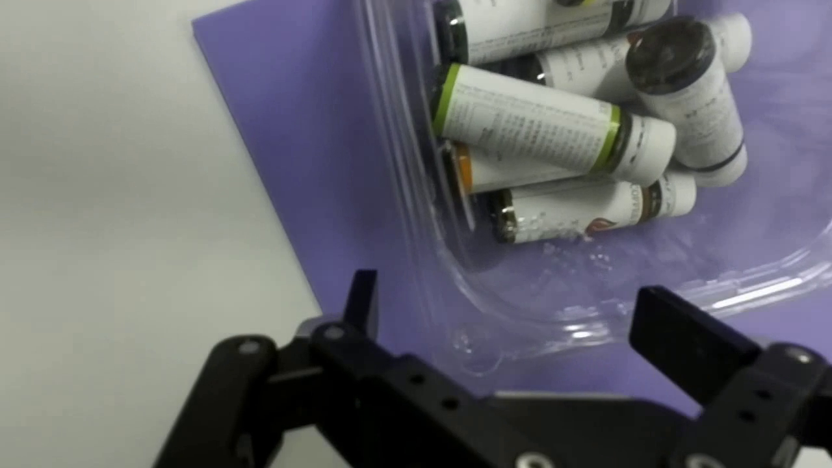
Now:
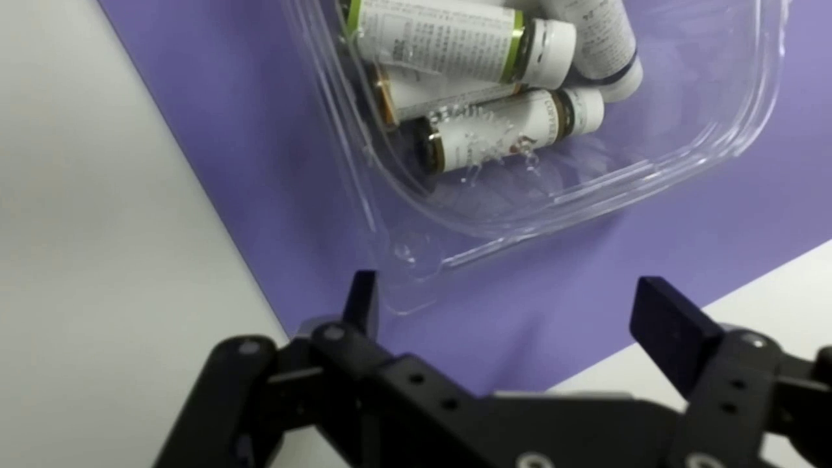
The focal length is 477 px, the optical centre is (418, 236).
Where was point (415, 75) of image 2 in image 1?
[497, 155]
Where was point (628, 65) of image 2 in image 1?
[731, 157]
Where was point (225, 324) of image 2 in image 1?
hidden
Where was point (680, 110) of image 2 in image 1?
[781, 191]
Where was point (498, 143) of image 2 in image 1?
[574, 223]
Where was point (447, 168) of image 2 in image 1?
[518, 240]
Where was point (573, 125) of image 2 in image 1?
[659, 209]
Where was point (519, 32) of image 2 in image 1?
[614, 126]
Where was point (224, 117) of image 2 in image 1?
[306, 176]
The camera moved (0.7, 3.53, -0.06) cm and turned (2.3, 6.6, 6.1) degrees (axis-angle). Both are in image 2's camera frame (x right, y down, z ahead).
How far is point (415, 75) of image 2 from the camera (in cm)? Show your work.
In image 1: (497, 155)
Lens distortion: small
Corrected for the turn = (497, 155) rotated by (-2.3, -6.6, -6.1) degrees = (433, 170)
Shift in y = 170 − 75 = 95 px
Pixels from centre = 170 − 236 = -66 px
Depth = (focal length × move down − pixels from centre × move ahead) ÷ shift = (477 × 3.53 − (-66) × (-0.06)) ÷ 95 = (1683.81 − 3.96) ÷ 95 = 1679.85 ÷ 95 = 17.7 cm
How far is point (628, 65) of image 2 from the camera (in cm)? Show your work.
In image 1: (731, 157)
Lens distortion: small
Corrected for the turn = (731, 157) rotated by (-2.3, -6.6, -6.1) degrees = (648, 153)
Shift in y = 153 − 65 = 88 px
Pixels from centre = 153 − 236 = -83 px
Depth = (focal length × move down − pixels from centre × move ahead) ÷ shift = (477 × 3.53 − (-83) × (-0.06)) ÷ 88 = (1683.81 − 4.98) ÷ 88 = 1678.83 ÷ 88 = 19.1 cm
